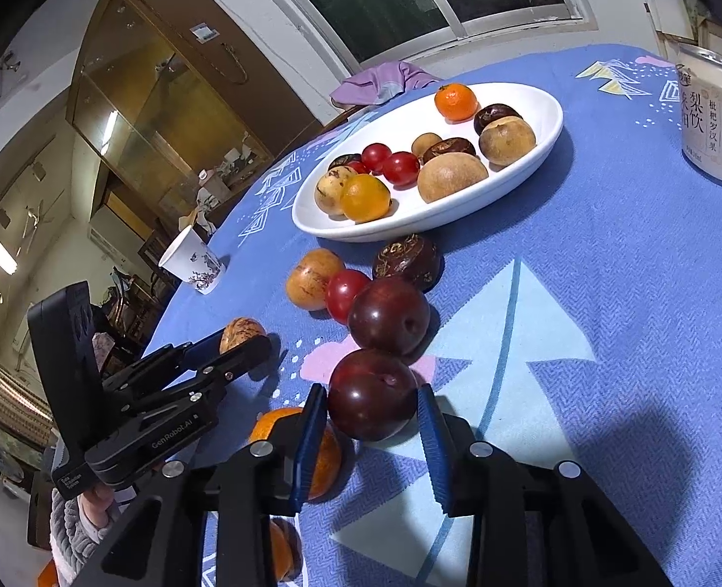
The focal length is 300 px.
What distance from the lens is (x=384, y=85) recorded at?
882 millimetres

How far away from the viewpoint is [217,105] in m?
0.956

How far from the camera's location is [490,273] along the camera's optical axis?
0.504ft

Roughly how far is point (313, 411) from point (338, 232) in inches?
4.75

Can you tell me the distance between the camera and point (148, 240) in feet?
5.249

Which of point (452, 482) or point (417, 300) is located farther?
point (417, 300)

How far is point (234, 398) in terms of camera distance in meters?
0.214

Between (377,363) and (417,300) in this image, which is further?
(417,300)

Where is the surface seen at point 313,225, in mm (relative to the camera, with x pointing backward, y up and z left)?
(-241, 55, 39)

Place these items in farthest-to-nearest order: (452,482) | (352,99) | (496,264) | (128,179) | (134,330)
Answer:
(134,330)
(128,179)
(352,99)
(496,264)
(452,482)

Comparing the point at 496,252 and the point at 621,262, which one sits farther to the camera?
the point at 496,252

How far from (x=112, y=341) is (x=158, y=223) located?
1.817 meters

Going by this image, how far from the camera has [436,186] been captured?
0.171 meters

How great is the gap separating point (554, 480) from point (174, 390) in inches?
6.99

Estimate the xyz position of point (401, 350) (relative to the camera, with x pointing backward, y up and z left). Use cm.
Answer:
(-14.0, -2.7, -1.9)

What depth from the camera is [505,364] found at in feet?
0.394

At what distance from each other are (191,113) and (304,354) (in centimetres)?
144.3

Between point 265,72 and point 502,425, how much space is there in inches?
61.33

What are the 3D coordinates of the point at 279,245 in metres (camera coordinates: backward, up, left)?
(-0.337, 0.056, 0.093)

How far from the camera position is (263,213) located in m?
0.460

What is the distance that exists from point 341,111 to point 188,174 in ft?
3.169

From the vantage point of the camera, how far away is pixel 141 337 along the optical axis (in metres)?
2.812

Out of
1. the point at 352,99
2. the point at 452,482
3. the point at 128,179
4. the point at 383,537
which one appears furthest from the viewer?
the point at 128,179
